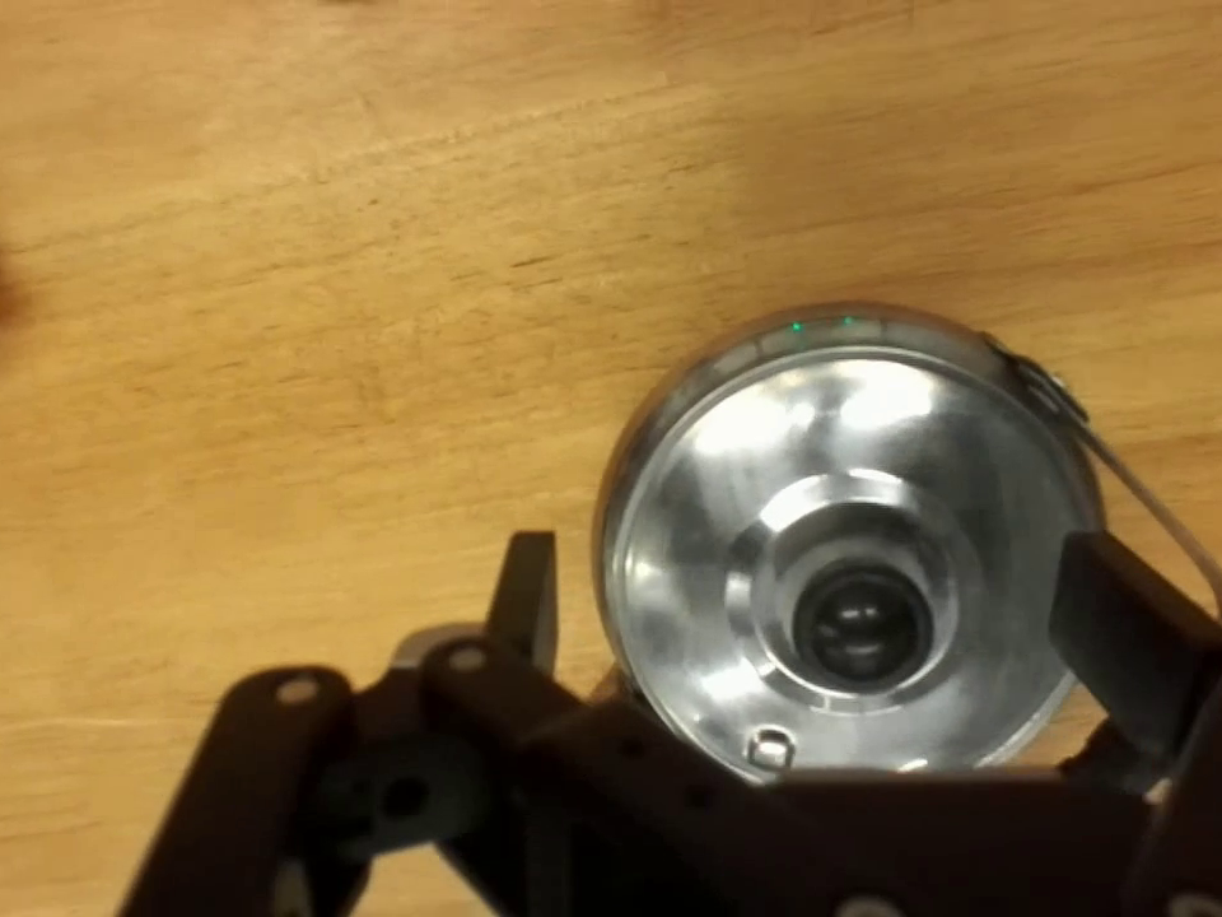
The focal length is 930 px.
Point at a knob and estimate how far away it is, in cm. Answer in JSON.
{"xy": [861, 624], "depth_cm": 16.8}
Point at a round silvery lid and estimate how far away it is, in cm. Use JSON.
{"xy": [707, 510], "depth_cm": 17.9}
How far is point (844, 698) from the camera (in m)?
0.18
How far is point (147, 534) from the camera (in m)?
0.29
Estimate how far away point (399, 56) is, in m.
0.25
